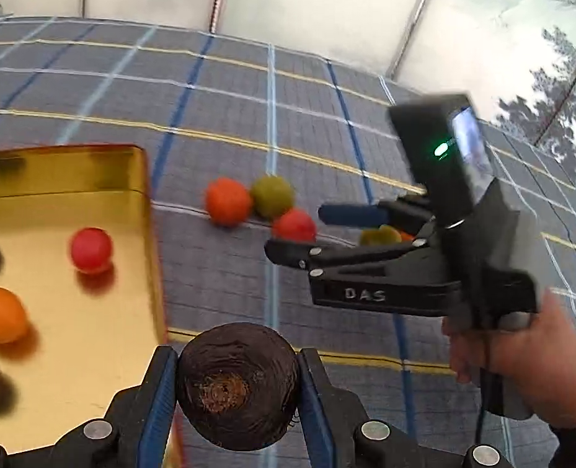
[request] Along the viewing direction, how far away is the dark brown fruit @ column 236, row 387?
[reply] about 4 in
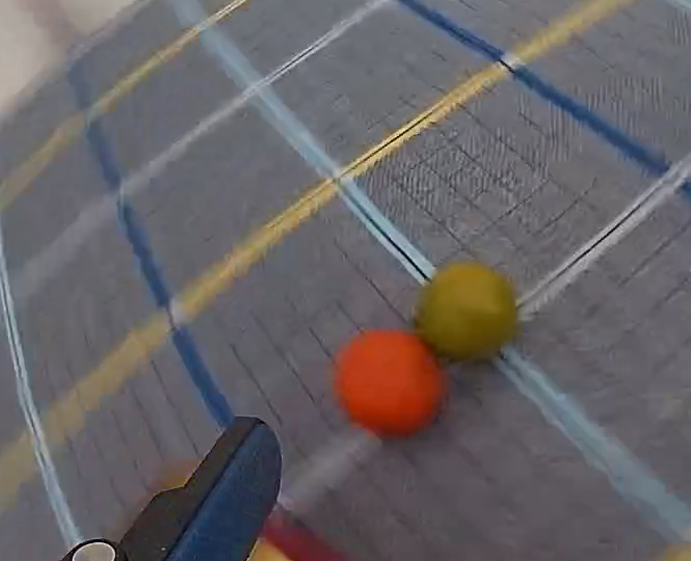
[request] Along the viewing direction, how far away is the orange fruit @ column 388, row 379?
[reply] about 9 in
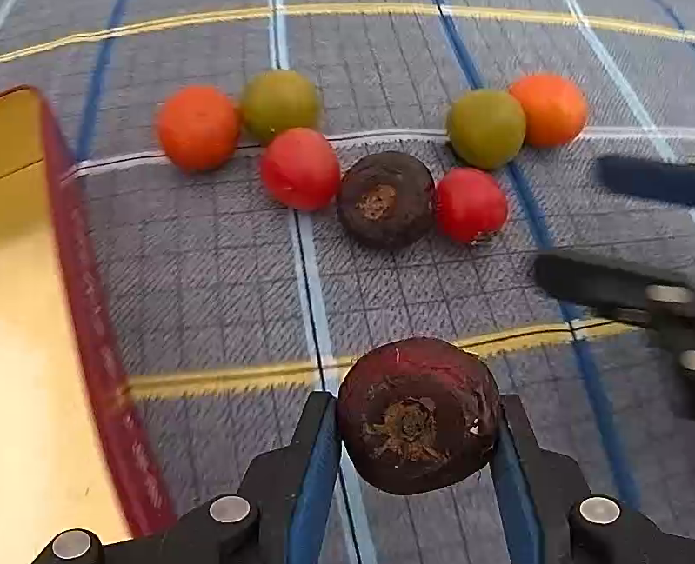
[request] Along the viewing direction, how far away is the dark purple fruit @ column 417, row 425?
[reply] about 4 in
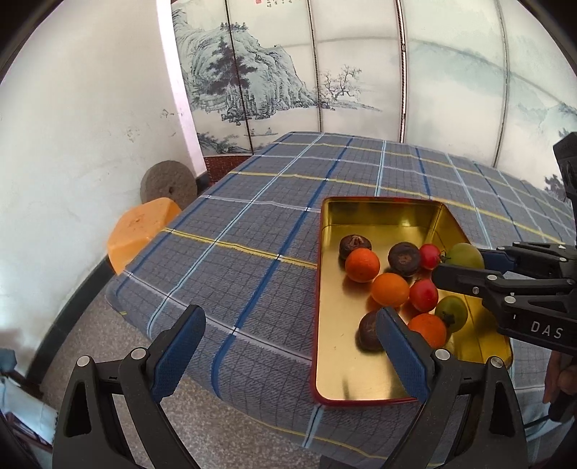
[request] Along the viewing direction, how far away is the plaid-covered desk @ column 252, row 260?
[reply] about 11 in
